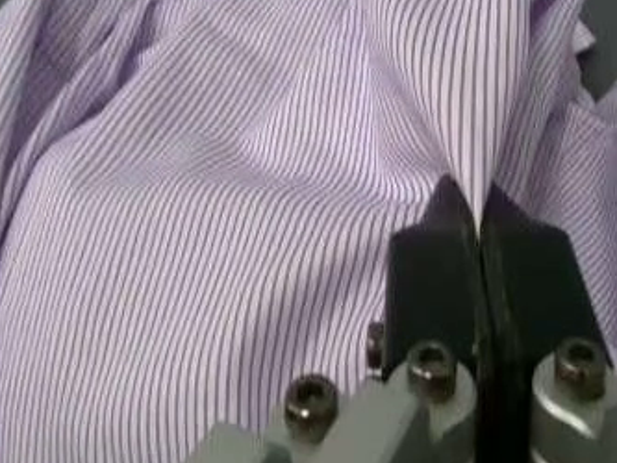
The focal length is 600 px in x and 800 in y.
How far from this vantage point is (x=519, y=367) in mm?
91

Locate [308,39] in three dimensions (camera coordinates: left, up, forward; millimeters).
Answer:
(-1, 46, 196)

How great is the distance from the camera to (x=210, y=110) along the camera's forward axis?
0.604 feet

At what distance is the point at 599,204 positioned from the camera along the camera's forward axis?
16.2 cm

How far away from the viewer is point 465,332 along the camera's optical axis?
0.097 metres

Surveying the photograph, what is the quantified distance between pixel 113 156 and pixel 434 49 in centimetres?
8.9

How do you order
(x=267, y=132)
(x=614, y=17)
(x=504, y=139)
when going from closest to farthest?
(x=504, y=139), (x=267, y=132), (x=614, y=17)

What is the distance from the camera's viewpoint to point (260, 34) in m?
0.198

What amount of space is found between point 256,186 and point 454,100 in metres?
0.054

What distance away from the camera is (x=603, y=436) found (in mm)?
79

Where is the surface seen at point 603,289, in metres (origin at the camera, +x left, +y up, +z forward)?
(-0.080, -0.012, 0.154)

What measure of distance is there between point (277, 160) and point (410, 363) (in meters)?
0.091

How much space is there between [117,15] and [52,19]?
0.020 metres

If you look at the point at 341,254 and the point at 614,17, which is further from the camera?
the point at 614,17

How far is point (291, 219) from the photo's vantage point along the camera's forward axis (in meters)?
0.150

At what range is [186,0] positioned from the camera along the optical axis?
0.211 m
